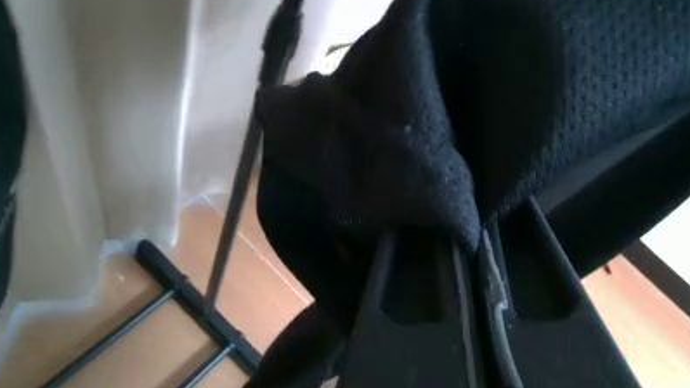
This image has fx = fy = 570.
Where along the depth axis is the spot at (44, 380), counting from the camera?
A: 108.3 centimeters
B: 173.4 centimeters
C: 277.4 centimeters
D: 443.9 centimeters
=> A
Distance of the spot at (123, 148) from camera < 200 centimeters?
A: Yes
B: No
=> A
How far back from the lens is the spot at (115, 90)?
A: 147.3 centimeters
B: 73.9 centimeters
=> B
the depth at the spot at (104, 350)?
A: 167.0 centimeters
B: 113.7 centimeters
C: 245.4 centimeters
=> B
